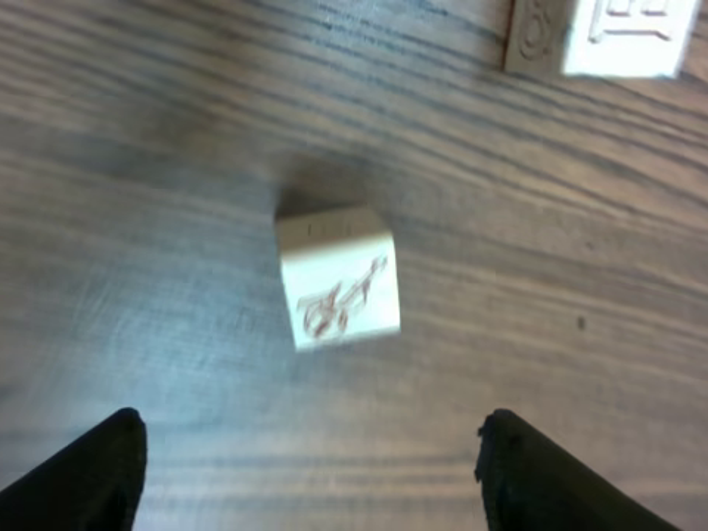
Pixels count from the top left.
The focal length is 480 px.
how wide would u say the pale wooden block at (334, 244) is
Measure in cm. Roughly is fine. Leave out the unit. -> 3
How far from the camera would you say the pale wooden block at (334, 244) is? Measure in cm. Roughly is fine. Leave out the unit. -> 13
